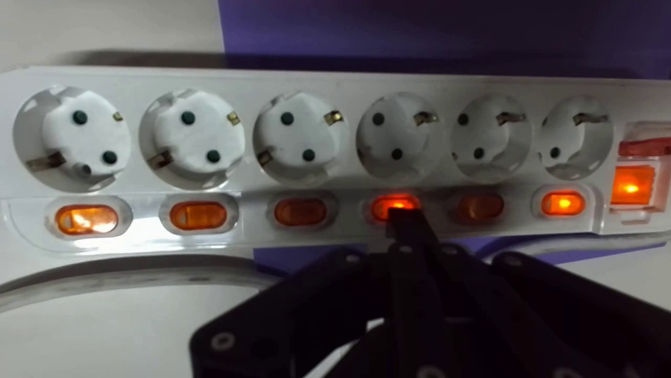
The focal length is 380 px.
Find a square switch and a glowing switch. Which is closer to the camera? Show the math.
Square switch: pixel (633, 180), depth: about 19.0 cm
Glowing switch: pixel (390, 200), depth: about 17.0 cm
Comparison: 17.0 < 19.0
Closer: glowing switch
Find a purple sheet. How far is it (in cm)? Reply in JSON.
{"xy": [445, 31], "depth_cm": 19.8}
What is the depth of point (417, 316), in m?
0.088
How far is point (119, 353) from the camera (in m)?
0.203
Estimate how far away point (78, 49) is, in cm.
17.1
